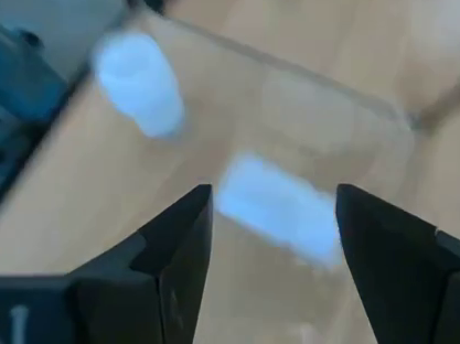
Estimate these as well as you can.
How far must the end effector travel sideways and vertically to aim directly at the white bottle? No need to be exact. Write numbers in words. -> Six centimetres to the left and three centimetres up.
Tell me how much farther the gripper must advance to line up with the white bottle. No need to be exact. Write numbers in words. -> Six centimetres.
